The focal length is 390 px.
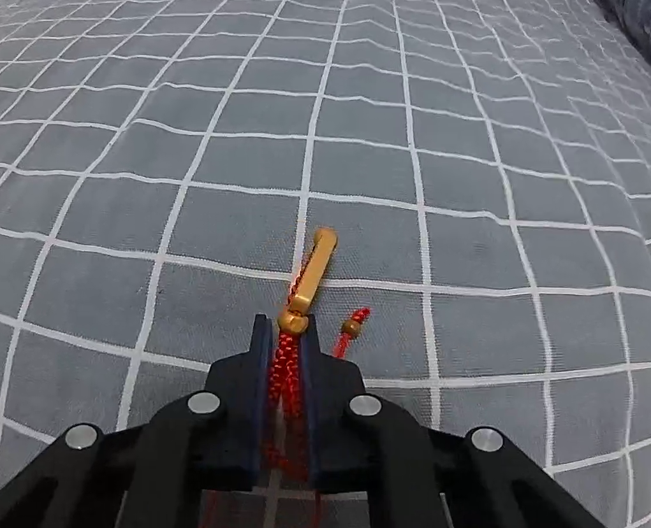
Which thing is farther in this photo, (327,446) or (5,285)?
(5,285)

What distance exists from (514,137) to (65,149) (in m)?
0.25

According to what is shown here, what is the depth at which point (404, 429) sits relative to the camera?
67 mm

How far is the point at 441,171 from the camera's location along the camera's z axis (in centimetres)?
17.8

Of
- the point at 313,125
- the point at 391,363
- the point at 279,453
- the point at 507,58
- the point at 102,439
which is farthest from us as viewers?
the point at 507,58

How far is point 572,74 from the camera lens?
0.28 metres

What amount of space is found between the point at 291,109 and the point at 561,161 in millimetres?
162

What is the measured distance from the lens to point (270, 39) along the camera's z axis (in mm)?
234

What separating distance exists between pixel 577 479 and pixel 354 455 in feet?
0.38

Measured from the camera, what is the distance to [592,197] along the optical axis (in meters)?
0.18

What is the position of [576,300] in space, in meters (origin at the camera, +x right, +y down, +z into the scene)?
(0.111, 0.018, 0.148)

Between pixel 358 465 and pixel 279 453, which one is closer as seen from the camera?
pixel 358 465

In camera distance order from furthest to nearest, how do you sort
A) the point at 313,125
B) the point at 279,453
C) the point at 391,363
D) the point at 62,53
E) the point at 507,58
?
the point at 507,58, the point at 62,53, the point at 313,125, the point at 391,363, the point at 279,453

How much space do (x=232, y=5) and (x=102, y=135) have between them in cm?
18.2

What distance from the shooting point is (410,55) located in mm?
245

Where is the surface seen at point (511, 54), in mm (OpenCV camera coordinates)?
(167, -177, 279)

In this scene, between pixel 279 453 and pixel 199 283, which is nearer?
pixel 279 453

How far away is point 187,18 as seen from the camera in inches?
9.73

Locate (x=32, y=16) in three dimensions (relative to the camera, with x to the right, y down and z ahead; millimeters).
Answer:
(-289, -244, 250)

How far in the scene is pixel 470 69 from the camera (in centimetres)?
24.7

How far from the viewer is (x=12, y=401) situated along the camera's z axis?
0.326 feet

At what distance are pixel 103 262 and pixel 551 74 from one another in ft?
1.16

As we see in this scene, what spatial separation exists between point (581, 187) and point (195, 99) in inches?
8.78
